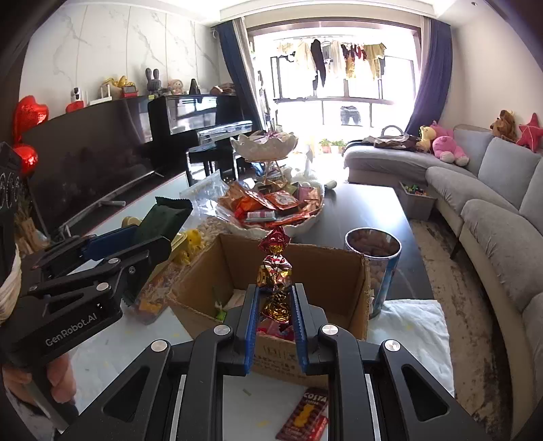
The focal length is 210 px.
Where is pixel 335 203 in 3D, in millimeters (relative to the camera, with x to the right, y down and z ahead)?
(229, -113, 753)

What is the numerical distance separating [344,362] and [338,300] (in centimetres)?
27.7

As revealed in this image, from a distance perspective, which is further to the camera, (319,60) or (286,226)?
(319,60)

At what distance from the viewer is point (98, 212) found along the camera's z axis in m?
1.058

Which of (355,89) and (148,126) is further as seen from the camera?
(355,89)

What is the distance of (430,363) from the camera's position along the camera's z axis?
22.0 centimetres

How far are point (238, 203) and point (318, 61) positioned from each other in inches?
116.45

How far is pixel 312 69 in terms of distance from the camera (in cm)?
232.3

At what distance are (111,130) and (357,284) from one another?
1.765 m

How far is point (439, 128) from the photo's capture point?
1.583m

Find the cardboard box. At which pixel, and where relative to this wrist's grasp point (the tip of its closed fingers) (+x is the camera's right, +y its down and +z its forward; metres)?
[325, 277], offset (0.075, 0.029, 0.171)

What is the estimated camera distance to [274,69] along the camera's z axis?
3.160 meters

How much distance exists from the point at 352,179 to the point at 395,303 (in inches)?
62.19

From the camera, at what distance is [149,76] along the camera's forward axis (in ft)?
4.037

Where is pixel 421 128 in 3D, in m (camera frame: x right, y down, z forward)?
(1.643, -1.177, 1.689)

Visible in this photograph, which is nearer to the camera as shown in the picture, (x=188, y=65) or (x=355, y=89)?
(x=188, y=65)

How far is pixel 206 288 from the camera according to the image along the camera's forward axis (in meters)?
0.308

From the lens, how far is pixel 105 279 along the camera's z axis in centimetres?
8.3
